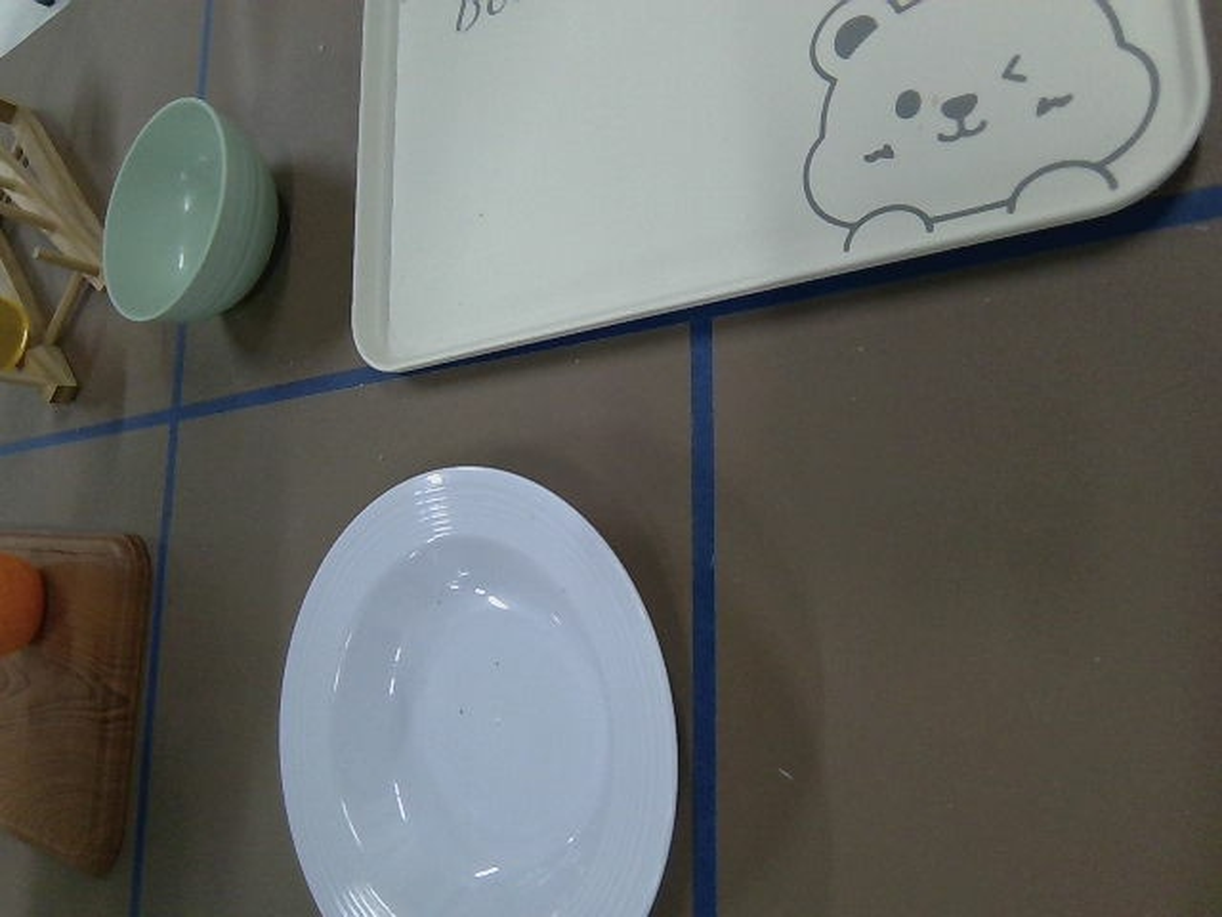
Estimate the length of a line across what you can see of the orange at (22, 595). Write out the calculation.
Physical size ≈ 6.0 cm
Edges: (22, 560), (22, 646)
Size in the image = 646 - 560 = 86 px
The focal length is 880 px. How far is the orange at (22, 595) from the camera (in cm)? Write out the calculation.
Distance from the camera = focal length * physical size / size in the image = 880 * 6.0 / 86 = 61.4 cm
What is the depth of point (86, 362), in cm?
67.1
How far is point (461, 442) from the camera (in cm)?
42.9
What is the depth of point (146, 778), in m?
0.553
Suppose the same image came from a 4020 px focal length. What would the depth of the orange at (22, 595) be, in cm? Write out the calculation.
Distance from the camera = focal length * physical size / size in the image = 4020 * 6.0 / 86 = 280.5 cm
